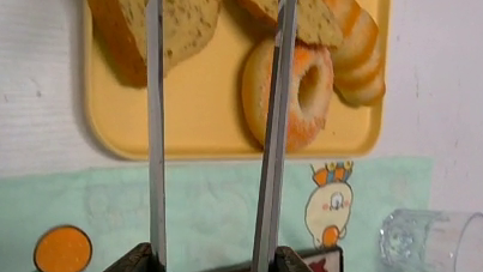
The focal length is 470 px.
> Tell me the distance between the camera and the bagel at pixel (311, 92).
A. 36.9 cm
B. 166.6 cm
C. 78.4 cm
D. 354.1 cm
A
